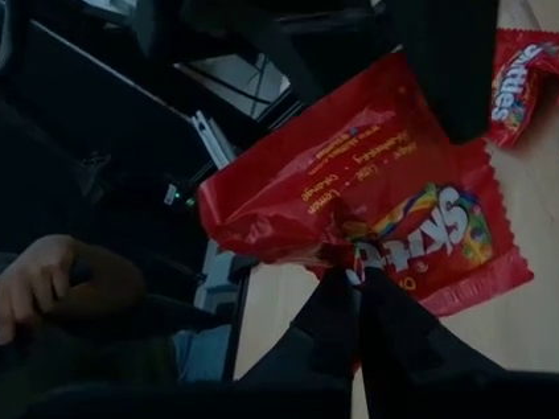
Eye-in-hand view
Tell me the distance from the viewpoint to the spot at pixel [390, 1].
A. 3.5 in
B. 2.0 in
A
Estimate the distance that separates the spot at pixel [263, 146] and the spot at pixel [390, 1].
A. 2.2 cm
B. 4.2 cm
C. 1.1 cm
B
